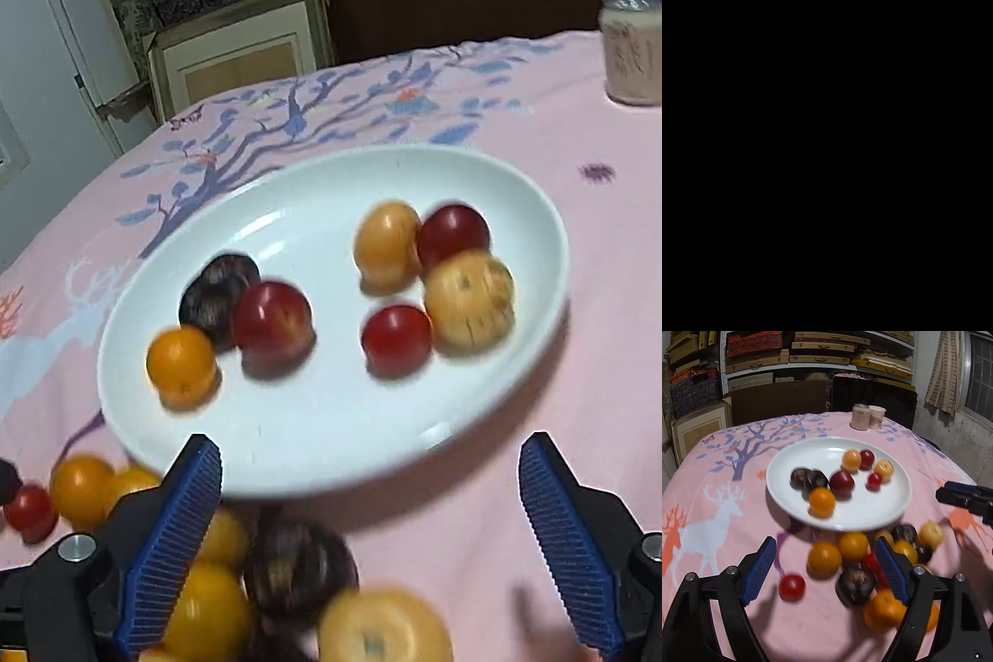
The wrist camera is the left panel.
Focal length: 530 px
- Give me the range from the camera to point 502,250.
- 269 millimetres.
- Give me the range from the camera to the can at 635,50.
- 338 millimetres.
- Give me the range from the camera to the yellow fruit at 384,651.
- 133 millimetres.
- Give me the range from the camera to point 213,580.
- 167 millimetres.
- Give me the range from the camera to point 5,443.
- 304 millimetres.
